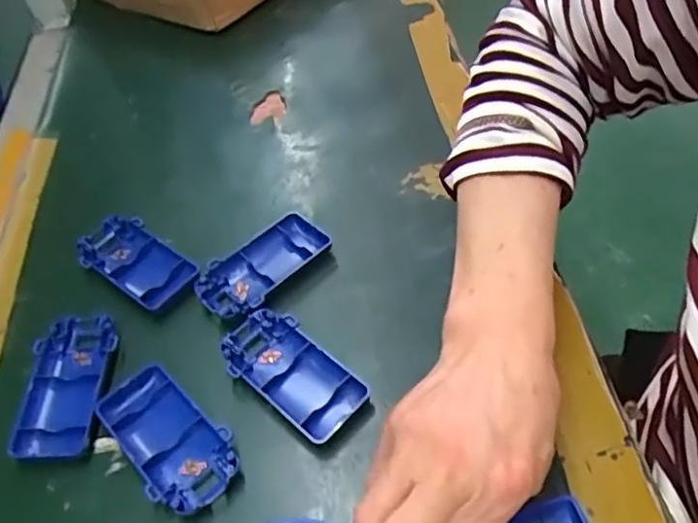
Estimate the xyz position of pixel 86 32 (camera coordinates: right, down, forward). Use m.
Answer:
(-0.321, -0.280, 0.761)

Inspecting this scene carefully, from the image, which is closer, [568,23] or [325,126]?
[568,23]

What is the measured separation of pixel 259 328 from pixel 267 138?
0.207 meters

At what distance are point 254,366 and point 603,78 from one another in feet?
0.846

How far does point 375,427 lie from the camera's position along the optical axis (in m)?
0.361

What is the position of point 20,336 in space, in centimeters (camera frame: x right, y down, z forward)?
(-22.4, 5.1, 42.5)

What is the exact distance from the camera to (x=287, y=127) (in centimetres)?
54.2

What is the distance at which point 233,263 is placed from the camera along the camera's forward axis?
0.436 metres

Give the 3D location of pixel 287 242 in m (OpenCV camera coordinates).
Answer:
(-0.044, -0.014, 0.450)

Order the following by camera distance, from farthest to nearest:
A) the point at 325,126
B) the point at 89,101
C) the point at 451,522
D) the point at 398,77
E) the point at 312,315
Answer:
the point at 89,101, the point at 398,77, the point at 325,126, the point at 312,315, the point at 451,522

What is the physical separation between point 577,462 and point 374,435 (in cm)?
11.0

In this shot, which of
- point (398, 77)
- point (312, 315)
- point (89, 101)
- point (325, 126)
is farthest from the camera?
point (89, 101)

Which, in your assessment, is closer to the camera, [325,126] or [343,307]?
[343,307]

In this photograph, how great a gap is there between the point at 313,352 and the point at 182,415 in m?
0.085

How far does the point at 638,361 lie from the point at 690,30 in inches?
11.42

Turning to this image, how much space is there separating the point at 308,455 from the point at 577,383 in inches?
6.29

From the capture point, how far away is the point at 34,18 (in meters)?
0.750

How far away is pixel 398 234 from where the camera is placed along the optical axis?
450 mm

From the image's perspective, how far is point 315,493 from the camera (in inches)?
13.25

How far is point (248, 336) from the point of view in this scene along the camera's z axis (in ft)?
1.296

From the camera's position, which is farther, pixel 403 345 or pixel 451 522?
pixel 403 345

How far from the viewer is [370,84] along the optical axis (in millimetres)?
577

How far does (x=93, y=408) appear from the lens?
369 millimetres
